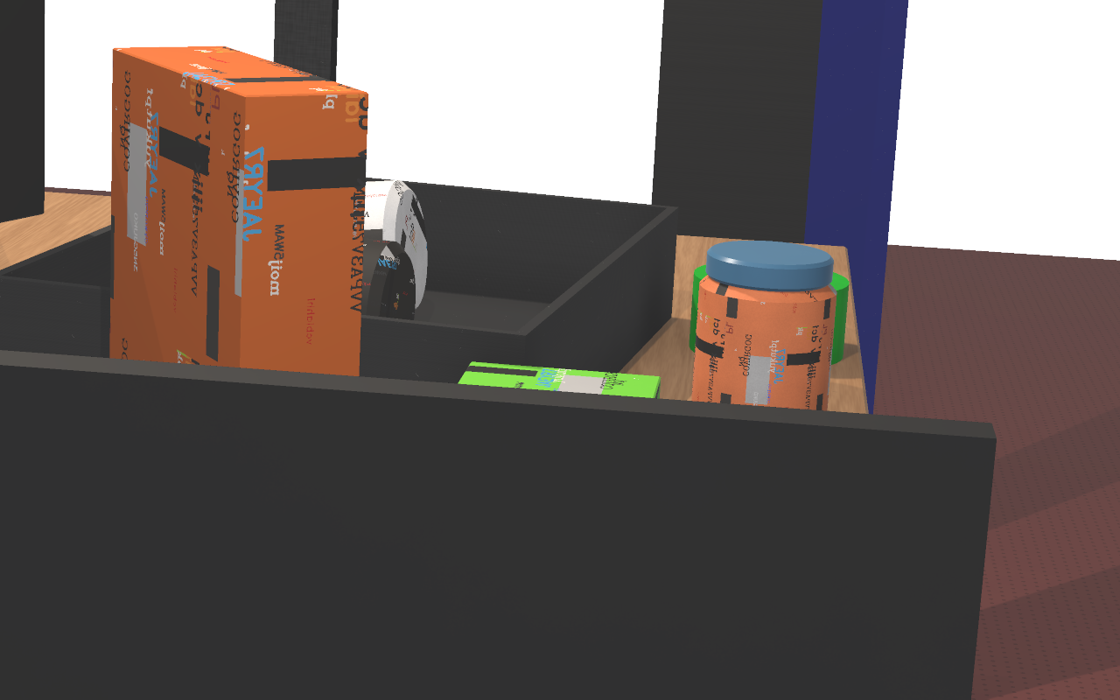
### is pixel (x=351, y=326) more distant from the lens than the jar seen at (x=765, y=325)
nope

### Could you estimate how far the box seen at (x=235, y=212) is from the camera?
approx. 1.10 m

### How far is the jar seen at (x=765, y=325) away from the box seen at (x=235, y=212)?
approx. 0.35 m

### Which has the larger depth value, pixel (x=759, y=365) or pixel (x=642, y=343)?
pixel (x=642, y=343)

### how about pixel (x=95, y=260), is it farther than 3 m from the camera
nope

